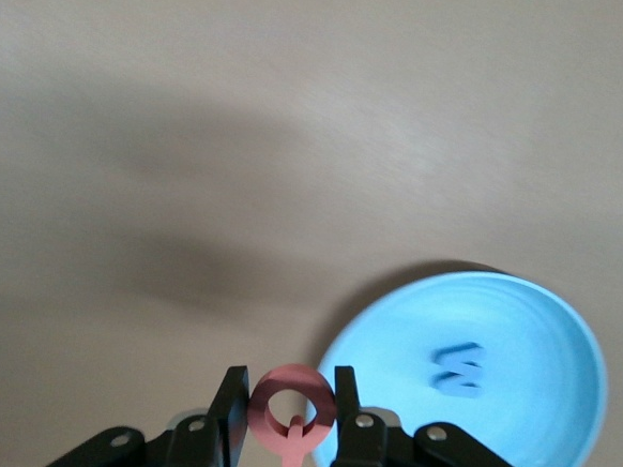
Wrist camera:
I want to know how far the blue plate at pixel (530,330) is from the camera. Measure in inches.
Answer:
10.9 inches.
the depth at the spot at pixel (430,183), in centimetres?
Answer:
26.0 centimetres.
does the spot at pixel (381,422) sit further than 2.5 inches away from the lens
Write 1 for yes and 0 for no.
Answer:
1
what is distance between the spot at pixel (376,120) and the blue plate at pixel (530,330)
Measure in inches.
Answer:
6.9 inches.
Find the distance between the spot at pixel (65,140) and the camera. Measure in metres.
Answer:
0.244 metres.
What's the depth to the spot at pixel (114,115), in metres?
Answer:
0.242 metres.
